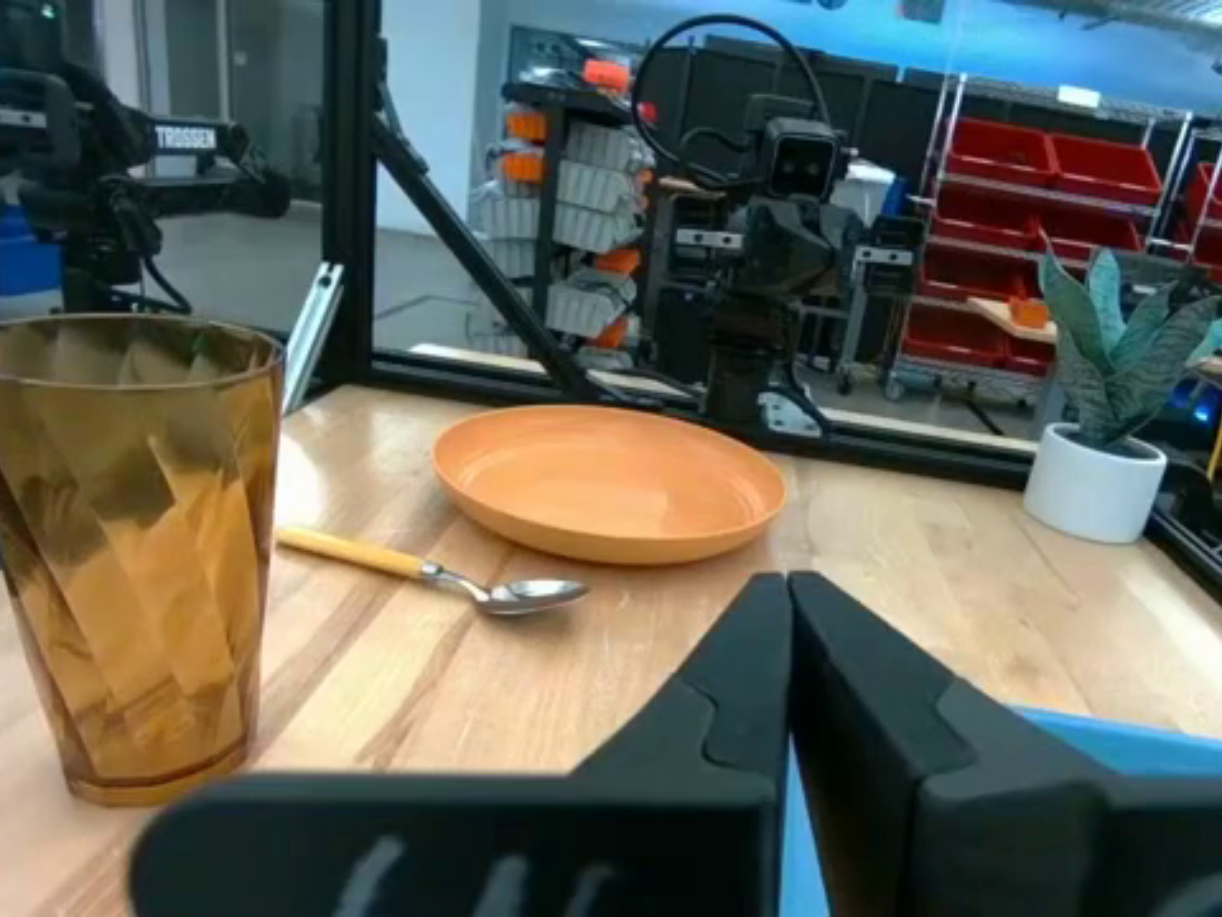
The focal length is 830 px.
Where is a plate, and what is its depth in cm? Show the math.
Pixel: (609, 485)
Endpoints: (437, 468), (781, 502)
Size in pixels = sqrt((781 - 437)^2 + (502 - 468)^2) = 346 px
True size ≈ 23.0 cm
Depth = focal length * true size / size in pixels = 830 * 23.0 / 346 = 55.2 cm
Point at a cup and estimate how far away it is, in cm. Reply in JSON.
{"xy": [118, 406], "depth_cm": 22.8}
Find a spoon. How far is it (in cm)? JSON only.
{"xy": [525, 597], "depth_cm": 41.7}
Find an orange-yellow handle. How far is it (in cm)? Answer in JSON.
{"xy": [304, 538], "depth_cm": 45.4}
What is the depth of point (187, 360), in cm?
28.8
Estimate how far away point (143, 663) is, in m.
0.26
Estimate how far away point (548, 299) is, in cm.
273.0
